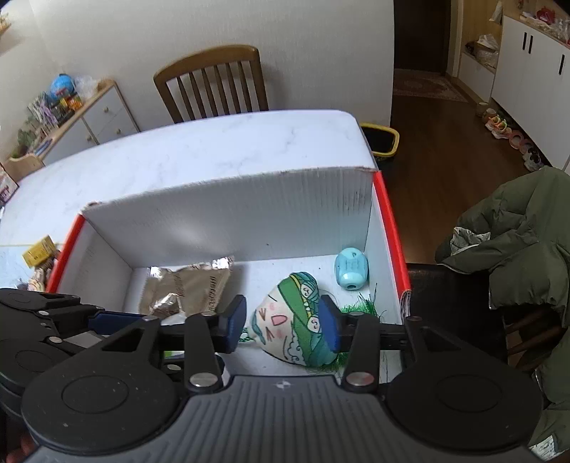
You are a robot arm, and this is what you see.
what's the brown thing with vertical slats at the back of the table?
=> It's a wooden chair.
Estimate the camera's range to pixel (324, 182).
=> approx. 18.6cm
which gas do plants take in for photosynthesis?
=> Carbon dioxide
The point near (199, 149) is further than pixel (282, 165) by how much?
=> approx. 5.9cm
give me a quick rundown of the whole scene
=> A black gripper reaches over an open white box with red edges that holds a few small items, including a crumpled patterned one and a light blue one. The box is by a white table with a wooden chair behind it. There's a dark floor, white cabinets and some dark green fabric off to the right.
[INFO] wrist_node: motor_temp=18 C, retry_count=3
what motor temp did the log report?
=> The motor temp was 18 C.
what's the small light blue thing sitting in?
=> The white box with red edges
